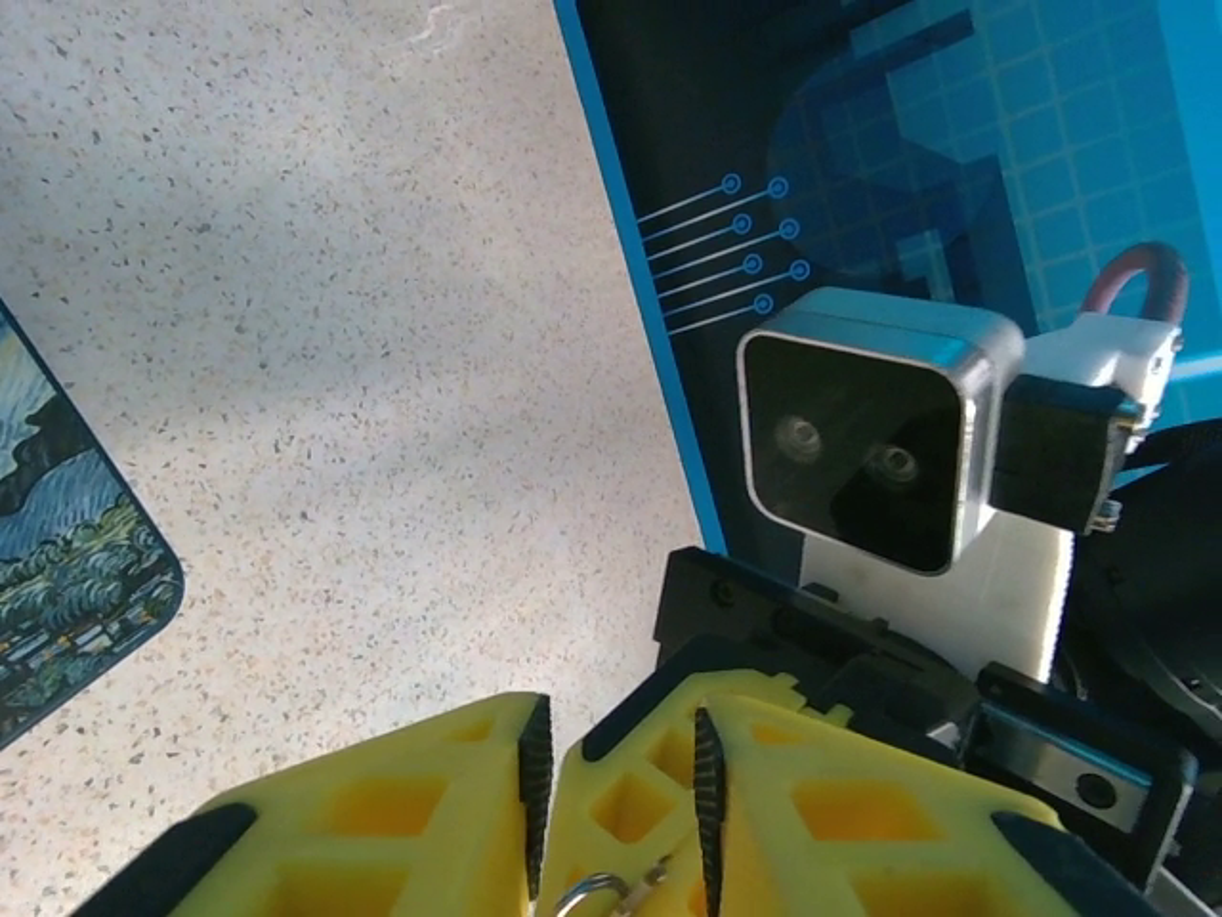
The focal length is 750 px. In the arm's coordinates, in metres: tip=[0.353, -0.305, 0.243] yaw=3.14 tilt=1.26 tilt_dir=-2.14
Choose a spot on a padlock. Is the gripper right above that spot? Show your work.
Padlock: pixel (592, 891)
Spot straight below the gripper: left of the picture
Offset right in the picture ~ 0.015 m
Offset up in the picture ~ -0.019 m
Picture right, in the arm's axes = (cos(yaw), sin(yaw)) = (cos(3.14), sin(3.14)) = (-1.000, 0.002)
Picture up, in the arm's axes = (-sin(yaw), cos(yaw)) = (-0.002, -1.000)
Move = offset right * picture right + offset up * picture up = 0.015 * (-1.000, 0.002) + (-0.019) * (-0.002, -1.000) = (-0.015, 0.019) m
Goal = tip + move = (0.353, -0.305) + (-0.015, 0.019) = (0.338, -0.286) m
Distance to move = sqrt((-0.015)**2 + 0.019**2) = 0.024 m
Lined up (within 0.02 m)? 0.024 >= 0.02, so no
